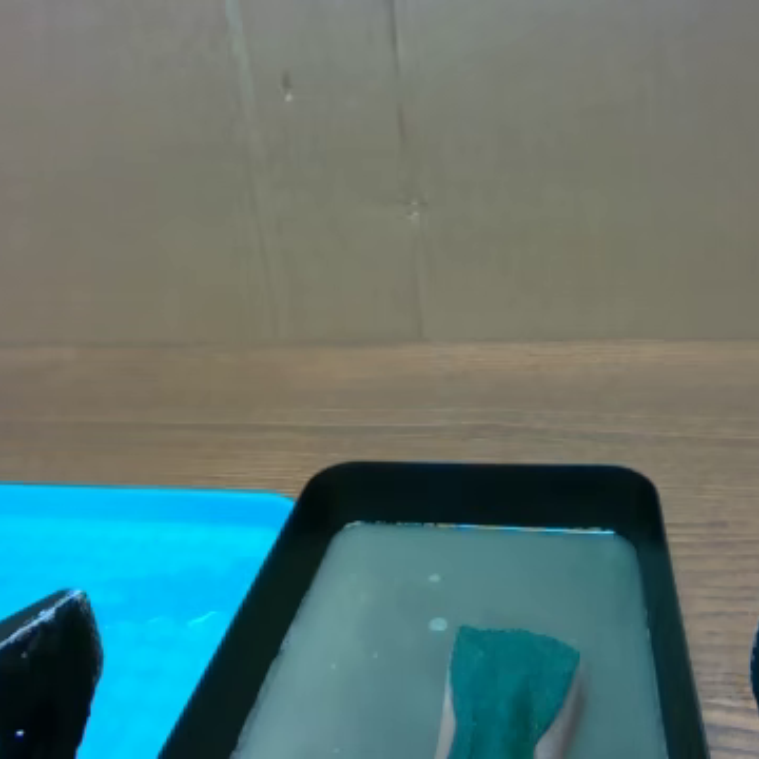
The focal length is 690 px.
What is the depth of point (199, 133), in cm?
60.8
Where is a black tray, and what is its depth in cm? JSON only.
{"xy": [454, 494], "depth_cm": 38.9}
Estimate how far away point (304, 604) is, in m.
0.352
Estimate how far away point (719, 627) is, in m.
0.316
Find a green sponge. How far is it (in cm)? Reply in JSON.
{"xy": [515, 667], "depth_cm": 29.4}
